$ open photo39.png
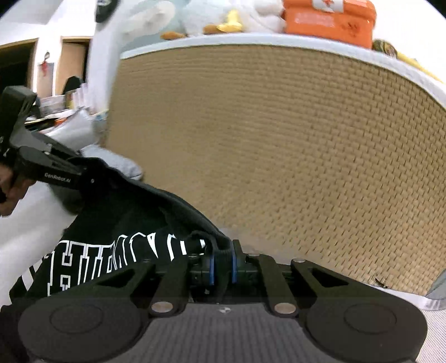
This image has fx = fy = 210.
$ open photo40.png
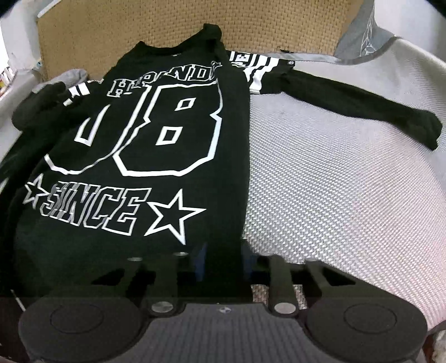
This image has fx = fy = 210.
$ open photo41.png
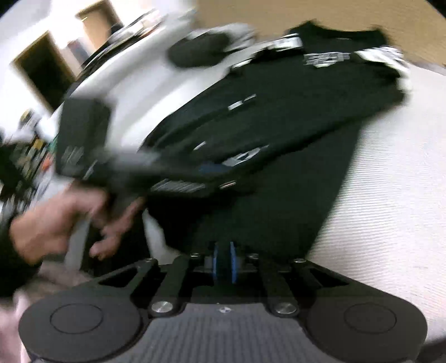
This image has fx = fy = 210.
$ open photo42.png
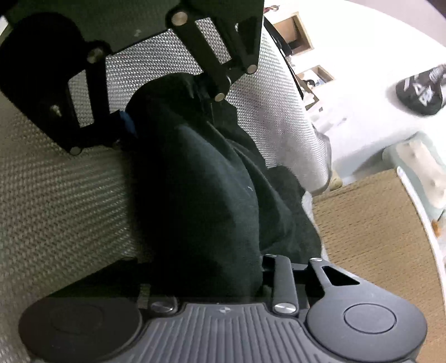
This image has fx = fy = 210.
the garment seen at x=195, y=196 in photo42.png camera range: 9.0 cm
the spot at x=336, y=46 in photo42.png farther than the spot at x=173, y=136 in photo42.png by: 224.2 cm
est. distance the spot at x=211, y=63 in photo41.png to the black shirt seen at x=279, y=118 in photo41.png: 37.5 cm
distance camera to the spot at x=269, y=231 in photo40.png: 16.3 cm
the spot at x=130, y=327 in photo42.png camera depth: 4.2 cm
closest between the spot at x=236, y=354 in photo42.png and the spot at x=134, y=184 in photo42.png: the spot at x=236, y=354 in photo42.png
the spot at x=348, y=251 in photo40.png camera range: 13.9 cm
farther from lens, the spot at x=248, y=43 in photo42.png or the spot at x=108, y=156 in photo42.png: the spot at x=108, y=156 in photo42.png
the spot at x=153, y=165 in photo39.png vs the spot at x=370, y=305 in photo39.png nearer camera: the spot at x=370, y=305 in photo39.png
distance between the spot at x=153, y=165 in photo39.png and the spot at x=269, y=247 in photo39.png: 33.6 cm
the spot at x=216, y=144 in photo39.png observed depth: 37.8 cm
